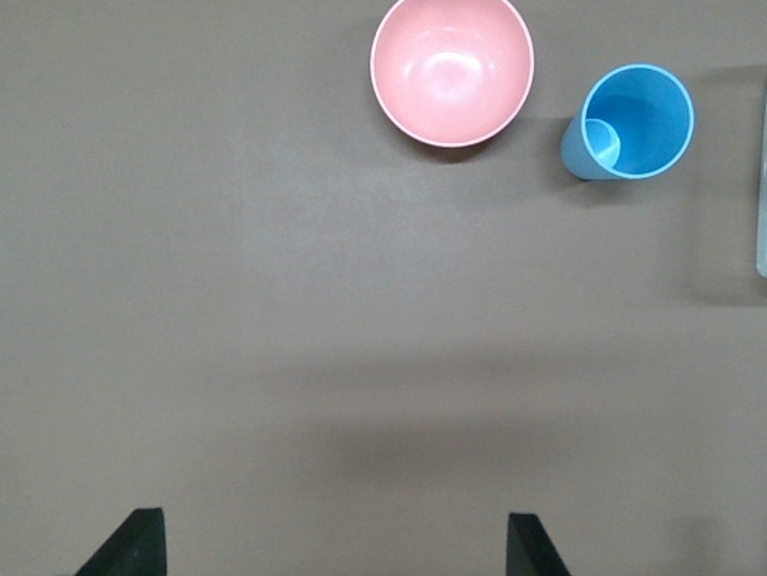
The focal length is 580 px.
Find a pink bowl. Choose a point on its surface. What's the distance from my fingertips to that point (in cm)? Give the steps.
Where the fingertips would meet: pixel (341, 525), depth ≈ 16.4 cm
Pink bowl: pixel (451, 62), depth ≈ 51.9 cm
Forward = object depth - fingertip depth = 51.9 - 16.4 = 35.5 cm
Right of the fingertips ≈ 7.5 cm
Down from the fingertips ≈ -28.5 cm
Straight-line distance = √(forward² + right² + down²) = √(35.5² + 7.5² + (-28.5)²) = 46.1 cm
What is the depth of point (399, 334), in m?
0.555
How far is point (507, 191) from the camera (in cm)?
54.0
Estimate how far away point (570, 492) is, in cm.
56.4
